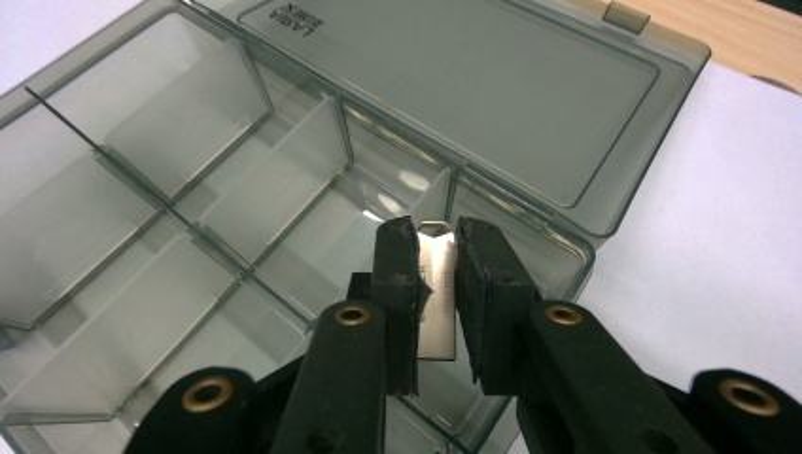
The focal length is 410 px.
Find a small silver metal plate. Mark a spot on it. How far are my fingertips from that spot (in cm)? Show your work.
Where the fingertips would meet: at (432, 250), depth ≈ 11.2 cm
Small silver metal plate: at (435, 292), depth ≈ 9.1 cm
Ahead = object depth − fingertip depth = 9.1 − 11.2 = -2.1 cm
Right of the fingertips ≈ -0.1 cm
Down from the fingertips ≈ 0.8 cm
Distance = √(ahead² + right² + down²) = √((-2.1)² + (-0.1)² + 0.8²) = 2.2 cm
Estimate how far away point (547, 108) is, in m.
0.18
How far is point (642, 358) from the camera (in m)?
0.14
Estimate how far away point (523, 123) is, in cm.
17.7
